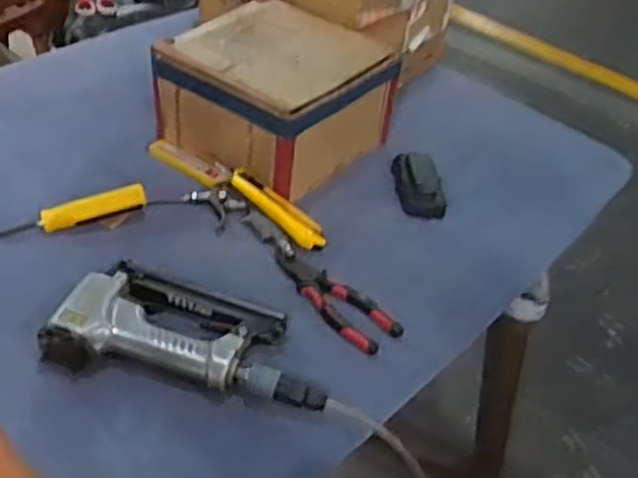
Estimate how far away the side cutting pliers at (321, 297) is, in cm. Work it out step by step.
Edges: (288, 252), (393, 338)
True size across the view: about 13.8 cm
Size in the image = sqrt((393 - 288)^2 + (338 - 252)^2) = 136 px
Focal length: about 750 px
Distance from the camera = focal length * true size / size in the image = 750 * 13.8 / 136 = 76.1 cm
